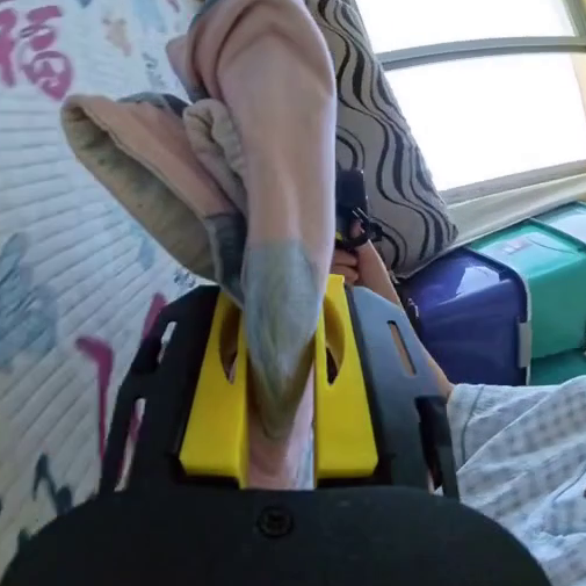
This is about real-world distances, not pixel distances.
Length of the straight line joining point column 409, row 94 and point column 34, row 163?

1.618 meters.

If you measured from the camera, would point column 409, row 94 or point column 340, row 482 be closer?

Point column 340, row 482.

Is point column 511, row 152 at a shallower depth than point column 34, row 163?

Nope.

